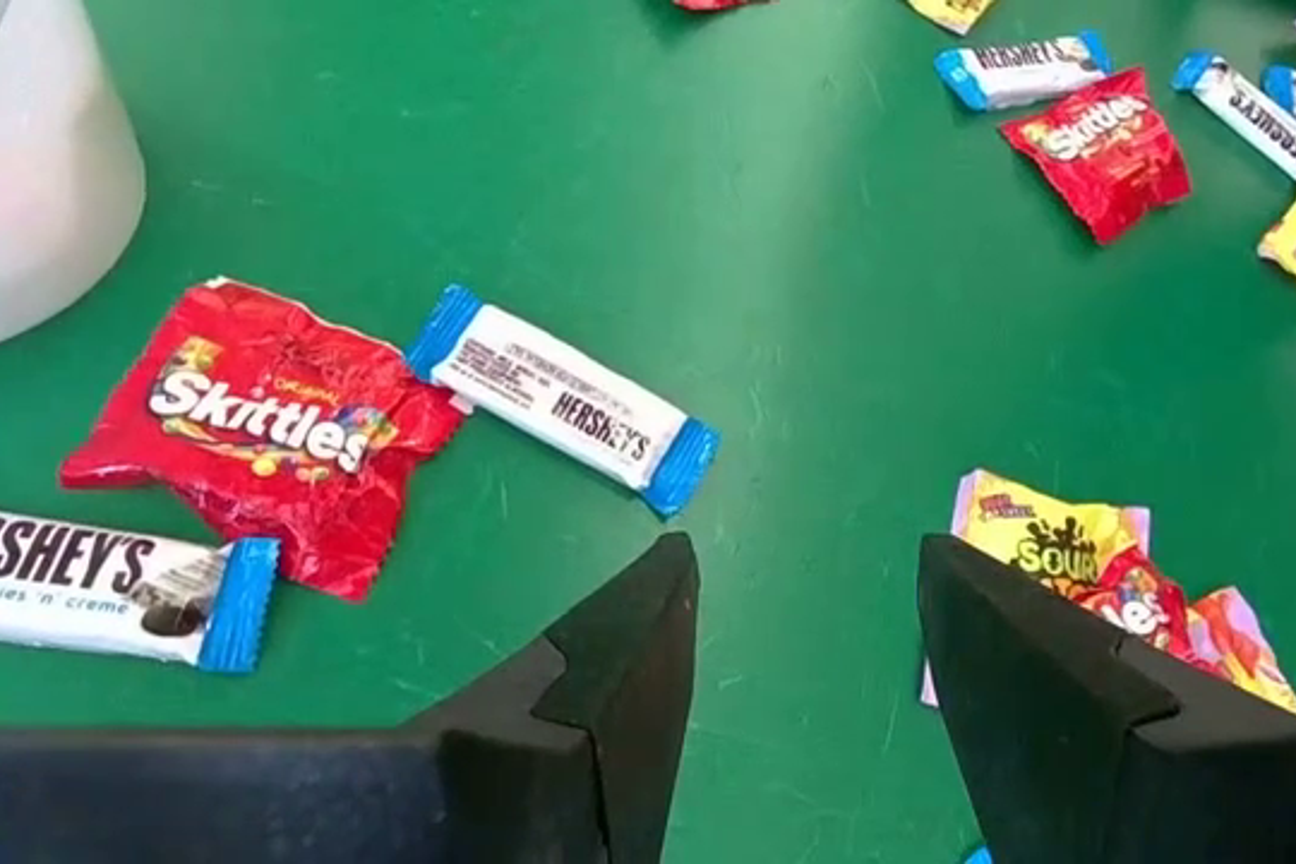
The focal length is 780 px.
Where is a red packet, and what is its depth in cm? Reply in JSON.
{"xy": [262, 445], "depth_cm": 20.7}
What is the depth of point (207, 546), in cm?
20.4
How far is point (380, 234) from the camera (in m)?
0.248
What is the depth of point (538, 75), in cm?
28.7
